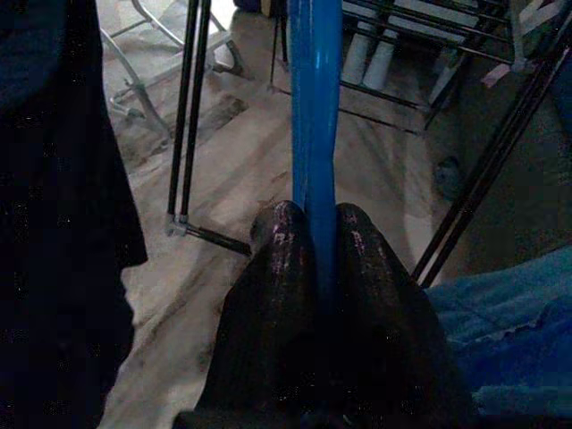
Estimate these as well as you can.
The spot at pixel <404, 206> — depth, in centimetres?
Answer: 99.8 centimeters.
What is the Euclidean distance between the spot at pixel <220, 106> and the spot at pixel <264, 171>, in centimetres?
Answer: That's roughly 29.2 centimeters.
What's the distance from my viewpoint to the spot at pixel <513, 144>, in centimetres?
Answer: Approximately 56.1 centimeters.
At what distance from the camera does the spot at pixel <155, 193> appear, in centimetres?
Answer: The depth is 94.5 centimeters.
